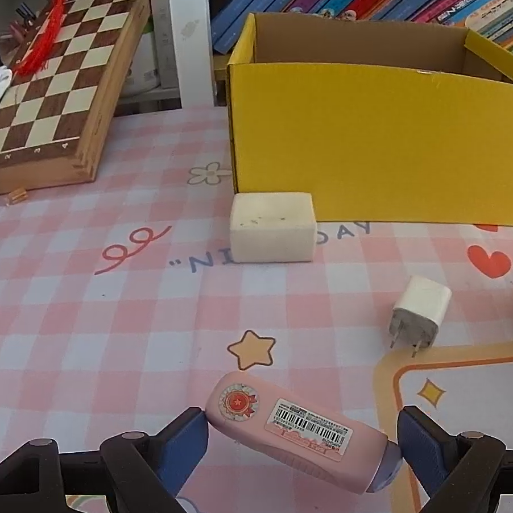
Operator: To remove the part of the yellow cardboard box near (395, 147) from the shot by discarding one half, left or right, which half goes?
A. right
B. left
Robot: A. right
Operator: If a slot were cut just big enough for the yellow cardboard box near (395, 147) to pass through lying flat, could the white block near (273, 227) also pass through it?
A. yes
B. no
Robot: A. yes
Operator: If you resized a life-size image of the yellow cardboard box near (395, 147) to match the actual dimensions of the white block near (273, 227), would you be enlarging it?
A. no
B. yes
Robot: A. no
